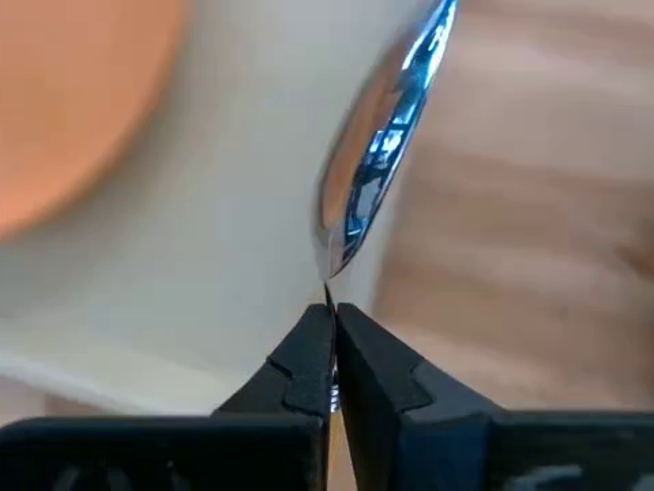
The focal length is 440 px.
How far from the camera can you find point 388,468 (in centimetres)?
6.4

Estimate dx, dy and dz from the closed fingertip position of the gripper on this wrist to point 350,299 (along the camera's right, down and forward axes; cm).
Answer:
(0.8, 0.5, 8.8)

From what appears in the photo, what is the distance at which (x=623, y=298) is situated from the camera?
0.198 meters

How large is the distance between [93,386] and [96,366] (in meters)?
0.010

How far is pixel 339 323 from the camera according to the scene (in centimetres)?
9.2

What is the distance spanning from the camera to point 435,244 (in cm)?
20.2

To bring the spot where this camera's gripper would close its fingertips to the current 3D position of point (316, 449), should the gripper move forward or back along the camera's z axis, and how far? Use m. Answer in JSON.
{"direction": "back", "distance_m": 0.074}

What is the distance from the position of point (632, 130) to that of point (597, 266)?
2.29 inches

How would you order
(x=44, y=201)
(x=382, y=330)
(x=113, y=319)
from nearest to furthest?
(x=382, y=330) → (x=44, y=201) → (x=113, y=319)

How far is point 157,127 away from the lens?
20.6 cm

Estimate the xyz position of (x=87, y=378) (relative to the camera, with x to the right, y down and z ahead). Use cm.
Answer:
(-12.4, 6.9, 21.9)

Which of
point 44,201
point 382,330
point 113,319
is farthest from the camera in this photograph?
point 113,319

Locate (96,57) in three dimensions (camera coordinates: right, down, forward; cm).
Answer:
(-10.7, -8.7, 19.6)

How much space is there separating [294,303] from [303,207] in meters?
0.045

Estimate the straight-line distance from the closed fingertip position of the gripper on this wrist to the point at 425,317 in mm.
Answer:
106

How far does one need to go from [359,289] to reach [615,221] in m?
0.112

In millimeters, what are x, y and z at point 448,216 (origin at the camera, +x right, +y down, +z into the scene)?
(54, -13, 201)

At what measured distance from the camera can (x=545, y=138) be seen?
0.194 meters

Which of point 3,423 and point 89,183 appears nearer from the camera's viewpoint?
point 89,183

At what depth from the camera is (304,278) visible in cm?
20.7

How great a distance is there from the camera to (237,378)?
0.704ft

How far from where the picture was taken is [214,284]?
211 mm

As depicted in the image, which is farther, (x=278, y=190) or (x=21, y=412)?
(x=21, y=412)

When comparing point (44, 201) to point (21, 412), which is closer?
point (44, 201)

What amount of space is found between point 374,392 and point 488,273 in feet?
0.481

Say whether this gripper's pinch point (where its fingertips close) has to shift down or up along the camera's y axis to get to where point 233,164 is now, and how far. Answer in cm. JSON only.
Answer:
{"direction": "up", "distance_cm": 5.7}
